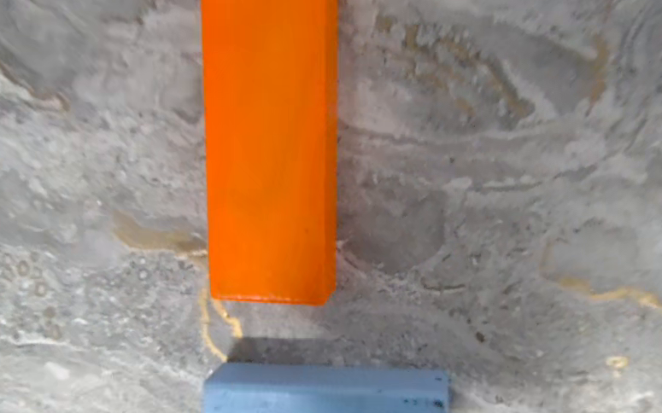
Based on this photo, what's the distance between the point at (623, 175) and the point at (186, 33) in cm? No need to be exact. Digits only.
11
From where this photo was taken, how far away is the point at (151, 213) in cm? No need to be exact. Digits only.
16
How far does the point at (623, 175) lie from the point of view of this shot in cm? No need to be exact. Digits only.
13
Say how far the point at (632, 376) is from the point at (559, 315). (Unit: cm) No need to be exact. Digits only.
2
